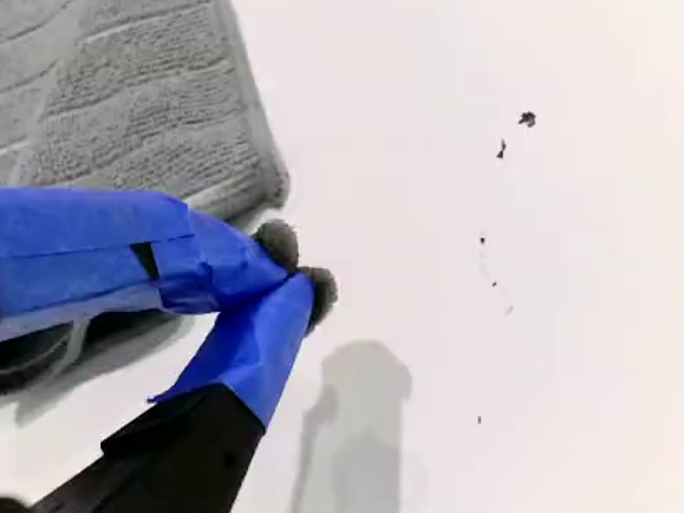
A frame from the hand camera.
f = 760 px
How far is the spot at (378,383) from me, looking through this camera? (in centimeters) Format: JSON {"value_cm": 16.9}
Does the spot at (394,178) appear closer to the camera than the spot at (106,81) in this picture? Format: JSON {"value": true}
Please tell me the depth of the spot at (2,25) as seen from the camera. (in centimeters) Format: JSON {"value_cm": 29.7}
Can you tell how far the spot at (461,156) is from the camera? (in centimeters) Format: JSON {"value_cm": 17.5}
